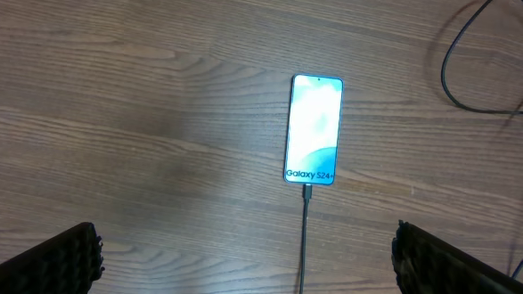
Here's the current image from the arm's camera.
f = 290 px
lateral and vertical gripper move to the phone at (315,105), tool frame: right by 11.2 centimetres, down by 7.1 centimetres
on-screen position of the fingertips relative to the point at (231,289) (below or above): above
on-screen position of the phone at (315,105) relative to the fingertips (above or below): above
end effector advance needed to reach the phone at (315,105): 32.8 centimetres
